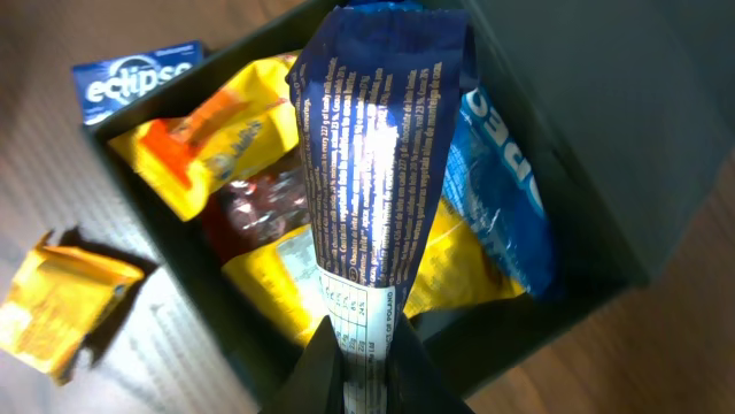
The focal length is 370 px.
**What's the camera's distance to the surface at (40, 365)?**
The surface at (40, 365) sits about 20.8 cm away.

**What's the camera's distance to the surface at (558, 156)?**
The surface at (558, 156) sits about 17.5 cm away.

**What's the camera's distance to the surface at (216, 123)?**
The surface at (216, 123) sits about 16.2 cm away.

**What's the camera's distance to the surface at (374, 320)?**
The surface at (374, 320) sits about 6.8 cm away.

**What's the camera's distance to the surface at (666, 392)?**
The surface at (666, 392) sits about 26.1 cm away.

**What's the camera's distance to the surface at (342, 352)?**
The surface at (342, 352) sits about 7.4 cm away.

